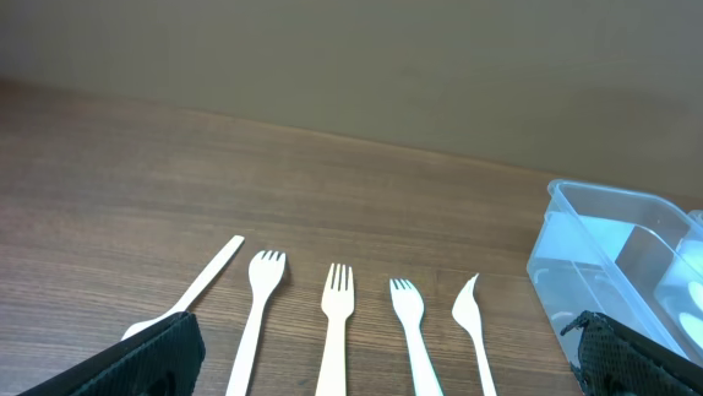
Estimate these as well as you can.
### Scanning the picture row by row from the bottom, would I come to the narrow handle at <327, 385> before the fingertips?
Yes.

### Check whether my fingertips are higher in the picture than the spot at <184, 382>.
Yes.

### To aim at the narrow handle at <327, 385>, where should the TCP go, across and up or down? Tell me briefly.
Just 42mm left and 157mm down.

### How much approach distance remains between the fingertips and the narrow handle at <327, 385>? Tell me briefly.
106mm forward.

